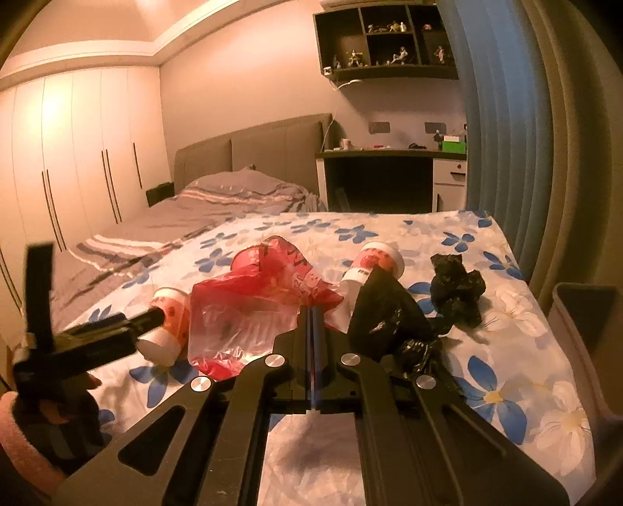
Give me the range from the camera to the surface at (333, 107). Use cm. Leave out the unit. 171.5
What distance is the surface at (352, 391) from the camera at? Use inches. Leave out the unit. 2.8
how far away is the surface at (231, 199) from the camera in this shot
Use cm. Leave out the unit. 163.8
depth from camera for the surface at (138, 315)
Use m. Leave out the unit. 0.169
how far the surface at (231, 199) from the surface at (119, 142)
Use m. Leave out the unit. 1.865
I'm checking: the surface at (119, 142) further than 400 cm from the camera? No.
